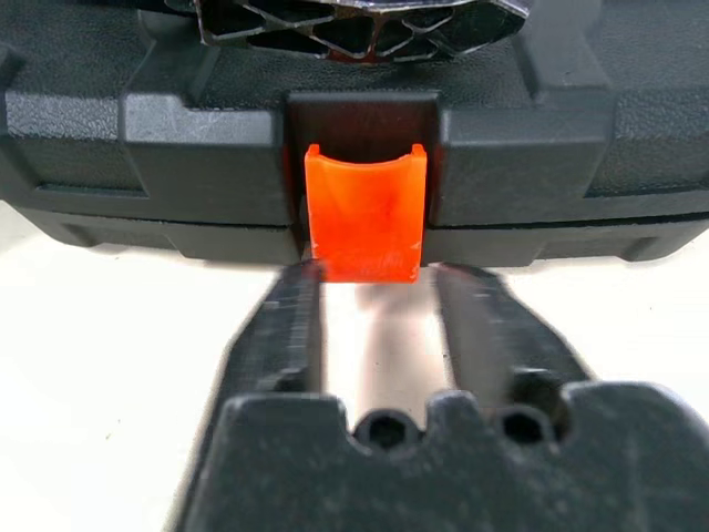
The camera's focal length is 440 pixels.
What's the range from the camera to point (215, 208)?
Around 11.2 centimetres.

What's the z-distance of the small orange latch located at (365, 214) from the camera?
10.4 centimetres.

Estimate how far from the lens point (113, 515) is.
Roughly 10.3 centimetres from the viewpoint.

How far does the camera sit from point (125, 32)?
Point (125, 32) sits about 11.3 centimetres away.

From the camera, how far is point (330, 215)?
Somewhere near 10.4 centimetres.

